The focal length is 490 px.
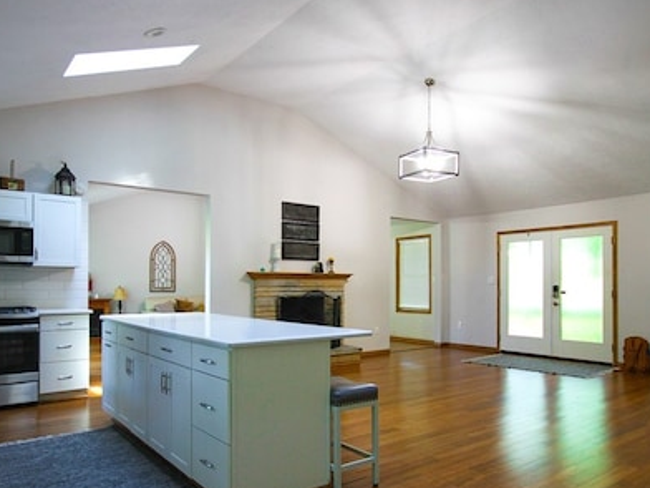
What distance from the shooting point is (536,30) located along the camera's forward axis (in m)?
4.43

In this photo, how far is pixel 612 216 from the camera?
22.2 ft

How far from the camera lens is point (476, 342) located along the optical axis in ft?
27.1

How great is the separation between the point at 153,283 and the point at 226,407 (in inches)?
346

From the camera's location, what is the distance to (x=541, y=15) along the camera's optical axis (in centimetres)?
427

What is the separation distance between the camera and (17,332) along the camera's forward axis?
437 centimetres

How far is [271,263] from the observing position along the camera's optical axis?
21.8ft

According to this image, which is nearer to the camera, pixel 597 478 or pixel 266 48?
pixel 597 478

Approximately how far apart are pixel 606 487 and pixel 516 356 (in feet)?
16.5

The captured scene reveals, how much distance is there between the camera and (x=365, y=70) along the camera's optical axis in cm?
560

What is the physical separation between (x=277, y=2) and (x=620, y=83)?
10.8ft

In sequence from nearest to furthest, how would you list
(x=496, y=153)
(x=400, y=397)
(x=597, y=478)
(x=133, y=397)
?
(x=597, y=478) < (x=133, y=397) < (x=400, y=397) < (x=496, y=153)

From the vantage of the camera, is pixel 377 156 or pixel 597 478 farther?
pixel 377 156

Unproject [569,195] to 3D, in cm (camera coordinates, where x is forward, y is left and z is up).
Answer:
(701, -345, 67)

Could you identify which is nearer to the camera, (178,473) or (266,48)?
(178,473)

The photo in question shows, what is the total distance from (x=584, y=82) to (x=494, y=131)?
4.47ft

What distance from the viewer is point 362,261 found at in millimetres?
7601

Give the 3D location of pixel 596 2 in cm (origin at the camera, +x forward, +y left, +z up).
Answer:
(400, -211, 186)

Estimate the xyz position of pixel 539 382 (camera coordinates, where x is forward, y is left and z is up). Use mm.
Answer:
(5524, -2460, -1597)

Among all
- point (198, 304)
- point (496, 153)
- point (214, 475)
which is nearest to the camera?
point (214, 475)

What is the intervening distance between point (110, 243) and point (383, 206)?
566cm

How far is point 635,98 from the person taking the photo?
4893 mm

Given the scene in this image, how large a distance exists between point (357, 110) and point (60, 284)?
4104mm
